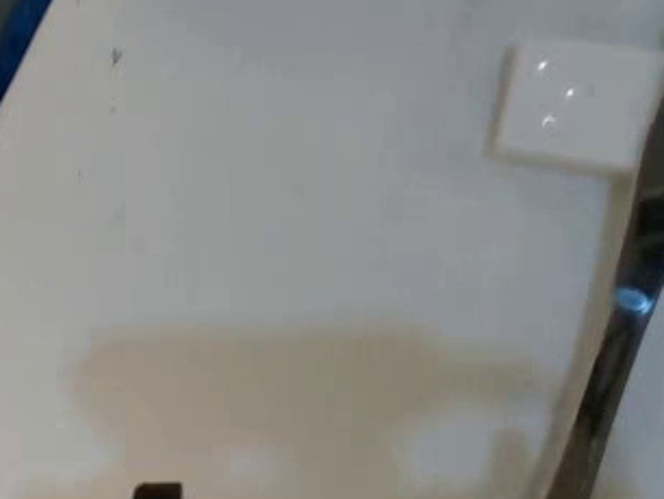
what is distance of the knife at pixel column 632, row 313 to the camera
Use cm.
34.3 cm
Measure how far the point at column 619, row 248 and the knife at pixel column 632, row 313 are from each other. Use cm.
1.9 cm
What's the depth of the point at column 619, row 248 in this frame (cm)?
35.1 cm
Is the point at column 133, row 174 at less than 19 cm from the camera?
no
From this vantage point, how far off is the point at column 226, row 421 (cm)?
36.7 cm
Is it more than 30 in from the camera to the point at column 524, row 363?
no
